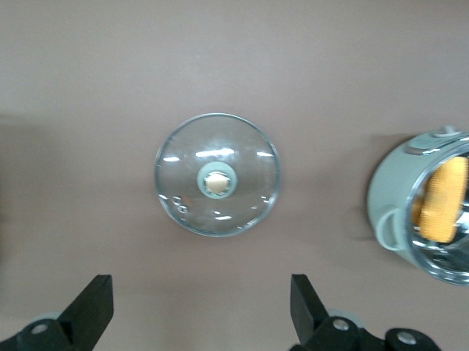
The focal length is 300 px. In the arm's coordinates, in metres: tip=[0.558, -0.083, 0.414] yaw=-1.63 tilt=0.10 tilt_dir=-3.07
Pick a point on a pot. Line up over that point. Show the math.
Pot: at (388, 203)
Where the gripper would land: (213, 159)
Offset right in the image ≈ 0.294 m
Offset up in the image ≈ -0.068 m
Image right, in the arm's axes = (cos(yaw), sin(yaw)) = (cos(-1.63), sin(-1.63)) = (-0.059, -0.998)
Image up, in the arm's axes = (-sin(yaw), cos(yaw)) = (0.998, -0.059)
Move = offset right × image right + offset up × image up = 0.294 × (-0.059, -0.998) + (-0.068) × (0.998, -0.059) = (-0.085, -0.289) m
Goal = tip + move = (0.558, -0.083) + (-0.085, -0.289) = (0.473, -0.372) m
Distance to move = √((-0.085)² + (-0.289)²) = 0.301 m
Lined up before moving (within 0.02 m)? 0.301 ≥ 0.02, so no
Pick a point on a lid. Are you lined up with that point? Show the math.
Lid: at (217, 173)
Where the gripper would land: (213, 159)
Offset right in the image ≈ 0.007 m
Offset up in the image ≈ -0.023 m
Image right, in the arm's axes = (cos(yaw), sin(yaw)) = (cos(-1.63), sin(-1.63)) = (-0.059, -0.998)
Image up, in the arm's axes = (-sin(yaw), cos(yaw)) = (0.998, -0.059)
Move = offset right × image right + offset up × image up = 0.007 × (-0.059, -0.998) + (-0.023) × (0.998, -0.059) = (-0.023, -0.006) m
Goal = tip + move = (0.558, -0.083) + (-0.023, -0.006) = (0.535, -0.089) m
Distance to move = √((-0.023)² + (-0.006)²) = 0.024 m
Lined up (within 0.02 m)? 0.024 ≥ 0.02, so no
